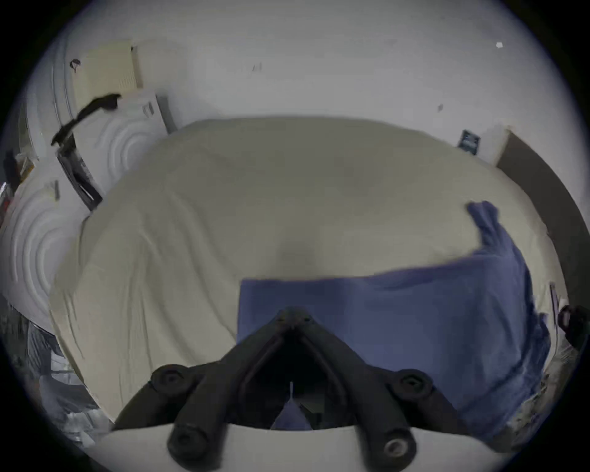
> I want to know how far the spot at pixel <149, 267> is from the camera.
20.1 cm
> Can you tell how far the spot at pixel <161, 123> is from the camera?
66.0 cm
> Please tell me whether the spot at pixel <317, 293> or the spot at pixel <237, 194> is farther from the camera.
the spot at pixel <237, 194>
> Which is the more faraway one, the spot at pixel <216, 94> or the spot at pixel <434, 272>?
the spot at pixel <216, 94>
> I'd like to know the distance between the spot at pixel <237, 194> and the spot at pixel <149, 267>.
19.0 cm
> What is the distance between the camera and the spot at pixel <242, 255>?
21.2 cm
